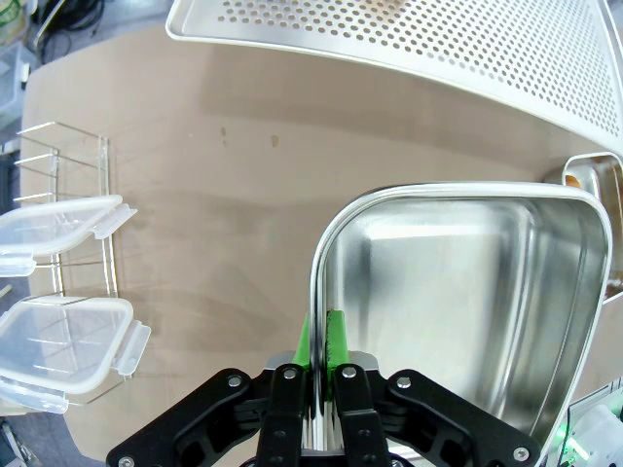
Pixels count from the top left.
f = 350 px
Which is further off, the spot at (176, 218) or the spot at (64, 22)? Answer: the spot at (64, 22)
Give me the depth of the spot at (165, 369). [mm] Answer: around 378 millimetres
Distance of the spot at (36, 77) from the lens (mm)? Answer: around 372 millimetres
